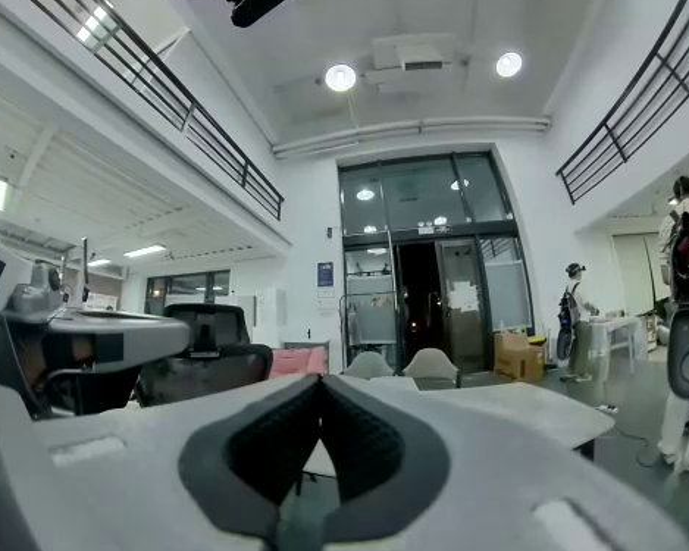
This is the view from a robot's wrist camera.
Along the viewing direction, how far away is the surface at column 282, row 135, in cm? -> 465.3 centimeters.
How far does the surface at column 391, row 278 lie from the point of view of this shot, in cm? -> 423.0 centimeters.
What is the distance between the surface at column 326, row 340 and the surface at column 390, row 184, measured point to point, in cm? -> 350.7 centimeters.
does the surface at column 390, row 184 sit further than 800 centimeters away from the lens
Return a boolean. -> False
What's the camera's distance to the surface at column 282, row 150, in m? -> 4.431 meters.
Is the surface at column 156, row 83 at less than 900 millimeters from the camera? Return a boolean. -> False
